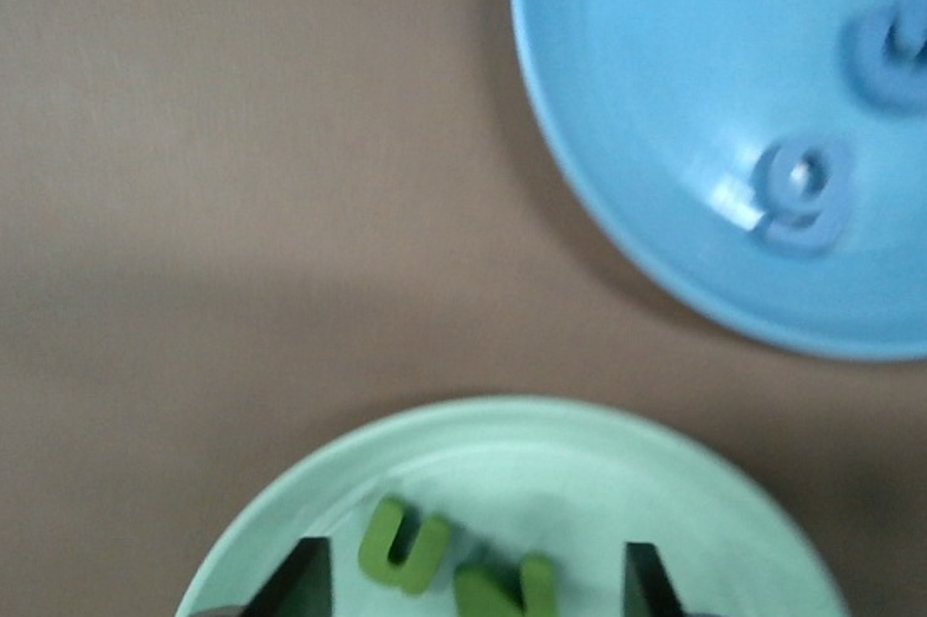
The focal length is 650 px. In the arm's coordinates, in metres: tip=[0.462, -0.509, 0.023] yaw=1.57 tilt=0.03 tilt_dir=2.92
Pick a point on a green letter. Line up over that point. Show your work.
Green letter: at (485, 607)
Where the gripper would land: (482, 549)
Error right in the picture ≈ 0.001 m
Error up in the picture ≈ -0.013 m
Picture right, in the arm's axes = (cos(yaw), sin(yaw)) = (cos(1.57), sin(1.57)) = (0.001, 1.000)
Picture up, in the arm's axes = (-sin(yaw), cos(yaw)) = (-1.000, 0.001)
Move = error right × picture right + error up × picture up = 0.001 × (0.001, 1.000) + (-0.013) × (-1.000, 0.001) = (0.013, 0.001) m
New position = tip + move = (0.462, -0.509) + (0.013, 0.001) = (0.475, -0.508) m
Distance to move = √(0.013² + 0.001²) = 0.013 m
Lined up before moving (within 0.02 m)? 0.013 < 0.02, so yes
